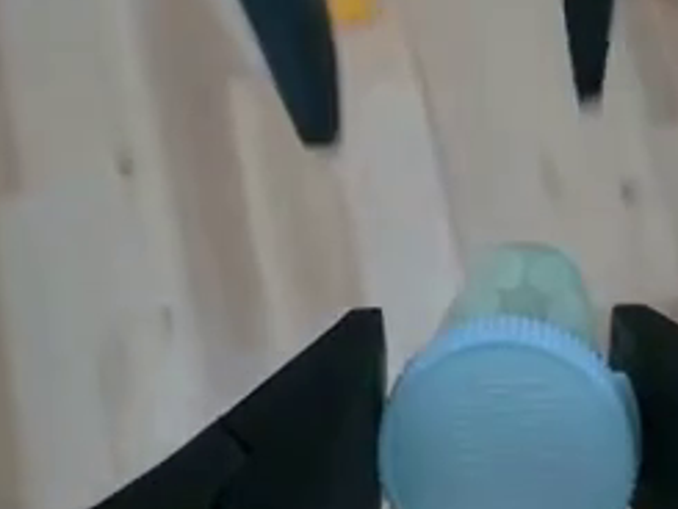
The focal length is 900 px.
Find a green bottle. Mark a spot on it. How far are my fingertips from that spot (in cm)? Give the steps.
Where the fingertips would meet: at (496, 350), depth ~ 11.0 cm
Green bottle: at (507, 441), depth ~ 8.8 cm
Ahead = object depth - fingertip depth = 8.8 - 11.0 = -2.2 cm
Right of the fingertips ~ -0.1 cm
Down from the fingertips ~ 0.5 cm
Total distance = sqrt(ahead**2 + right**2 + down**2) = sqrt((-2.2)**2 + (-0.1)**2 + 0.5**2) = 2.3 cm
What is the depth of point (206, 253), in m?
0.413
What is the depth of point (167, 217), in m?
0.419
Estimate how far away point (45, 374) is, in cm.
41.6
